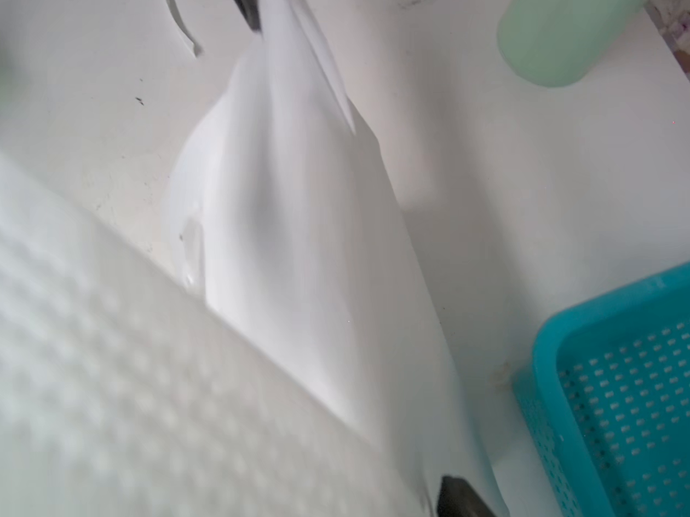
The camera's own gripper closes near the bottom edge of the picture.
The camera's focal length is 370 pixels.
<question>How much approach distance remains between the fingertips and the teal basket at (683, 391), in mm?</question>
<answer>Looks like 187 mm.</answer>
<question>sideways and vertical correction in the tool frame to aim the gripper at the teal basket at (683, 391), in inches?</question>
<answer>The gripper should go 11.9 in right and 5.1 in down.</answer>
